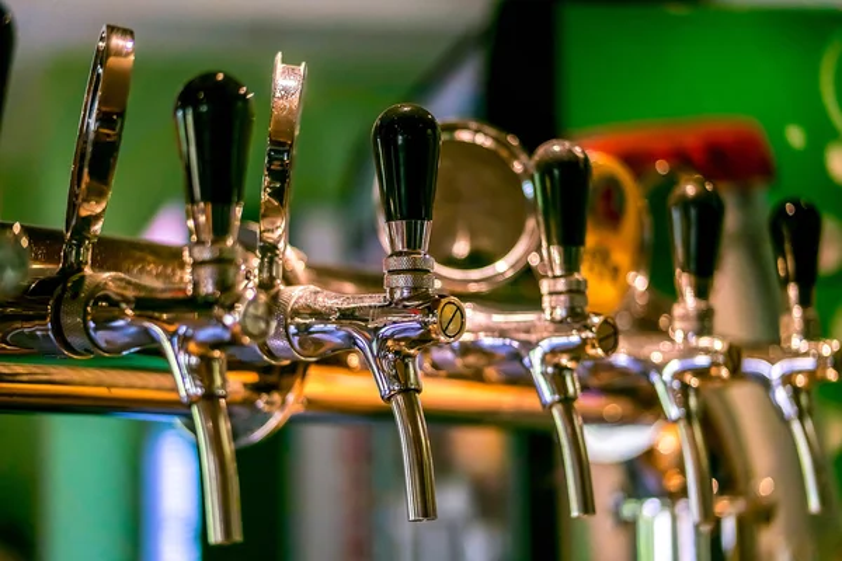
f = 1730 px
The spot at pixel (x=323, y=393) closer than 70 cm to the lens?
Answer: No
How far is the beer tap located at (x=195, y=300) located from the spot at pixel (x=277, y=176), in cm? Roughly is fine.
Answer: 9
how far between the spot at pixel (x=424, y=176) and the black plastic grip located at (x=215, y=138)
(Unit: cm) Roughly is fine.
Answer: 12
